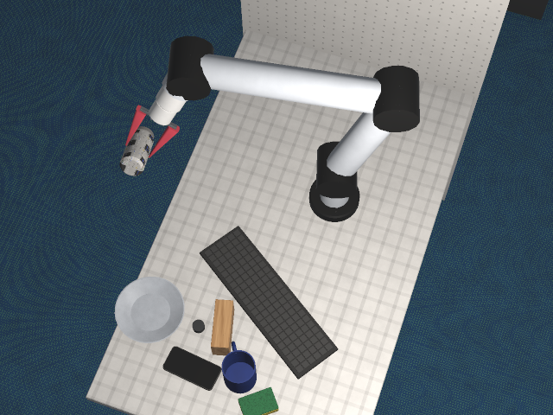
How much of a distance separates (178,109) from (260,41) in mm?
641

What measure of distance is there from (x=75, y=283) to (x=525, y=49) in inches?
73.12

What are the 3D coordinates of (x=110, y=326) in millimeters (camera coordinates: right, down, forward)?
(-553, 395, 3439)

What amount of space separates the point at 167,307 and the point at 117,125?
3.975 feet

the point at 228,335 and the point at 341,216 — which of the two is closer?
the point at 228,335

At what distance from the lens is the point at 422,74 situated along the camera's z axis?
2971 millimetres

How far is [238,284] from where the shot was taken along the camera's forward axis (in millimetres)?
2731

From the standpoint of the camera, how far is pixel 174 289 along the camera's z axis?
2720 millimetres

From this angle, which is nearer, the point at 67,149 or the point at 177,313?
the point at 177,313

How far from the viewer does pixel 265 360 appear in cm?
266.0

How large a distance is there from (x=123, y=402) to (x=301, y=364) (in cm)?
46.3

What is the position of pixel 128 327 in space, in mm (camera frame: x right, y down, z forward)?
(-385, 311, 2687)

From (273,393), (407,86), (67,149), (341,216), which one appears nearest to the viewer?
(407,86)

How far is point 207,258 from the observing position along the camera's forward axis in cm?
276.3

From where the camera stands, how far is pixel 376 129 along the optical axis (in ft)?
7.86

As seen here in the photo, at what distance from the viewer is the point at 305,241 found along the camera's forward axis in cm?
279.6

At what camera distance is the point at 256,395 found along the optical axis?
259.2cm
